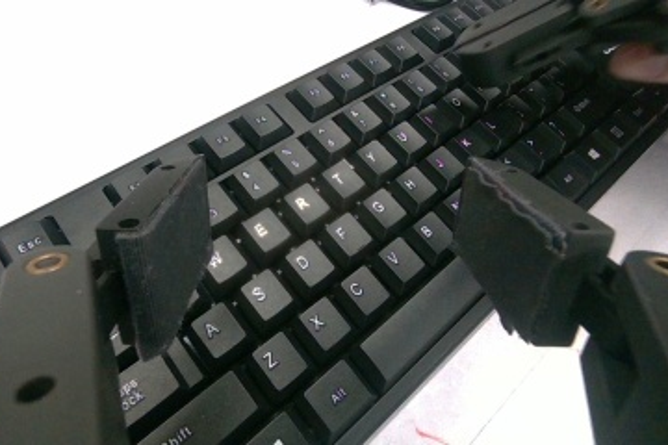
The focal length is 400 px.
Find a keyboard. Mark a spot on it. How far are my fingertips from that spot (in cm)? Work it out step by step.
Where the fingertips would meet: pixel (324, 205), depth ≈ 10.8 cm
Keyboard: pixel (340, 301), depth ≈ 14.0 cm
Forward = object depth - fingertip depth = 14.0 - 10.8 = 3.2 cm
Right of the fingertips ≈ 0.7 cm
Down from the fingertips ≈ 3.2 cm
Distance = sqrt(forward^2 + right^2 + down^2) = sqrt(3.2^2 + 0.7^2 + 3.2^2) = 4.6 cm
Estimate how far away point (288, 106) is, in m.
0.176
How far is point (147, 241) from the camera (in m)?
0.075
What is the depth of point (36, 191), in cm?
15.9
